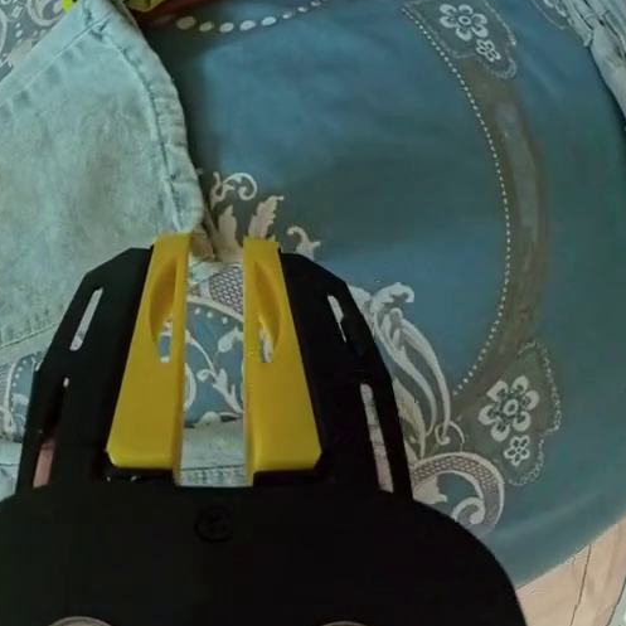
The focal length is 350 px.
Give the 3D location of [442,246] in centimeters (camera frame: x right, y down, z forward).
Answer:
(7.3, -3.4, 19.2)

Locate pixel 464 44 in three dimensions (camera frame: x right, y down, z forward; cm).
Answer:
(11.4, -16.8, 18.6)

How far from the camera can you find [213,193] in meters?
0.188

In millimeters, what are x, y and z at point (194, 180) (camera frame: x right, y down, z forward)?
(-65, -74, 180)

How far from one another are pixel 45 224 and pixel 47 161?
46mm

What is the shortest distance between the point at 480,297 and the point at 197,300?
159mm

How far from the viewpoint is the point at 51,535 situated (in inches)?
1.54

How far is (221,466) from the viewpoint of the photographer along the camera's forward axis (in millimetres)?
192

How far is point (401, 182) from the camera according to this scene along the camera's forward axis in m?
0.190

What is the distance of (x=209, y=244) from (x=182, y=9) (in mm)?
182

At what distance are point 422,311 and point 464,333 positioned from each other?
0.090 ft

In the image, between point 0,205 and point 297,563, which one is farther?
point 0,205

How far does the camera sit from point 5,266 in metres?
0.183

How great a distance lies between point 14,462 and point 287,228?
10.26 inches

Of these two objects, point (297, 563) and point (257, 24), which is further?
point (257, 24)

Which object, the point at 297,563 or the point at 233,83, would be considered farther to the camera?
the point at 233,83

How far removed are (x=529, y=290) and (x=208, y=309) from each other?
0.610 ft

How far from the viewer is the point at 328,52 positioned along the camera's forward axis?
0.607 feet

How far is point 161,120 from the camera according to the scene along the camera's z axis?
0.576 ft

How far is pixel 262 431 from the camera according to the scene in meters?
0.069

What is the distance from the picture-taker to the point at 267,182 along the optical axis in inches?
7.39
